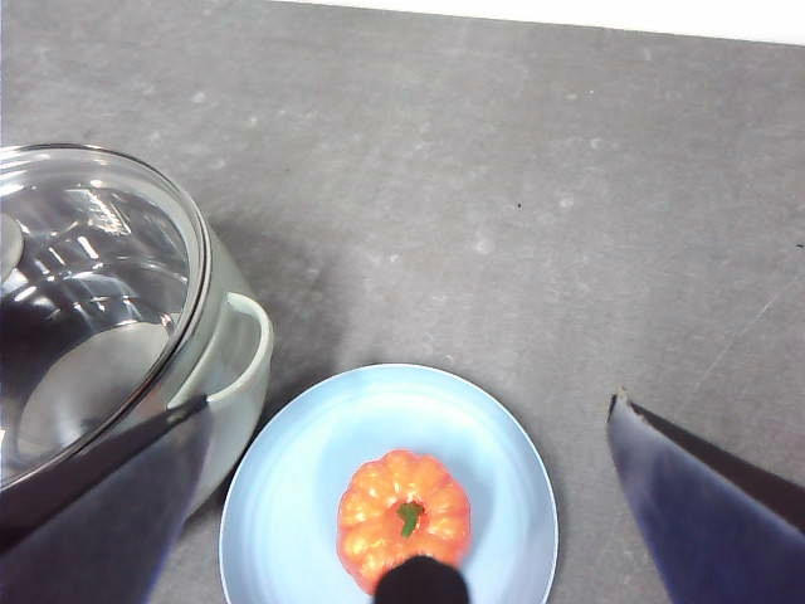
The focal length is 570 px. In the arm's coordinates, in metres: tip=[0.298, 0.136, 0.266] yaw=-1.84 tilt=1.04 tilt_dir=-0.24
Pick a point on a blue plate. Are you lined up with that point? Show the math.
Blue plate: pixel (367, 412)
Spot straight below the gripper: below the picture
Gap right in the picture ≈ -0.039 m
Gap up in the picture ≈ 0.121 m
Picture right, in the arm's axes = (cos(yaw), sin(yaw)) = (cos(-1.84), sin(-1.84)) = (-0.266, -0.964)
Picture up, in the arm's axes = (-sin(yaw), cos(yaw)) = (0.964, -0.266)
Move = gap right × picture right + gap up × picture up = -0.039 × (-0.266, -0.964) + 0.121 × (0.964, -0.266) = (0.127, 0.005) m
Target = tip + move = (0.298, 0.136) + (0.127, 0.005) = (0.425, 0.141) m
Distance to move = √(0.127² + 0.005²) = 0.127 m
Lined up (within 0.02 m)? 0.127 ≥ 0.02, so no
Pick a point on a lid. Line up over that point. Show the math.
Lid: pixel (102, 239)
Spot straight below the gripper: below the picture
Gap right in the picture ≈ -0.218 m
Gap up in the picture ≈ 0.212 m
Picture right, in the arm's axes = (cos(yaw), sin(yaw)) = (cos(-1.84), sin(-1.84)) = (-0.266, -0.964)
Picture up, in the arm's axes = (-sin(yaw), cos(yaw)) = (0.964, -0.266)
Move = gap right × picture right + gap up × picture up = -0.218 × (-0.266, -0.964) + 0.212 × (0.964, -0.266) = (0.262, 0.154) m
Target = tip + move = (0.298, 0.136) + (0.262, 0.154) = (0.560, 0.290) m
Distance to move = √(0.262² + 0.154²) = 0.304 m
Lined up to begin with (within 0.02 m)? 0.304 ≥ 0.02, so no
